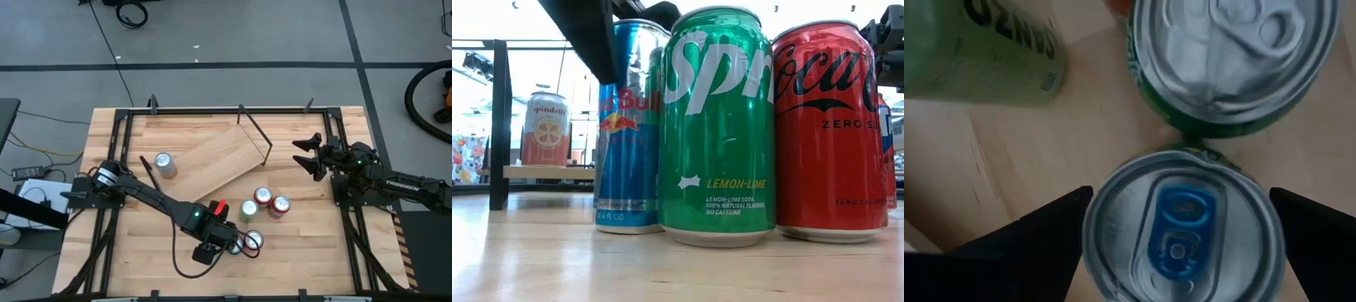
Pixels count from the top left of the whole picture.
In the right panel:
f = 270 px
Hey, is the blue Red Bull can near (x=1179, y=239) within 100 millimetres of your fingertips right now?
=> Yes
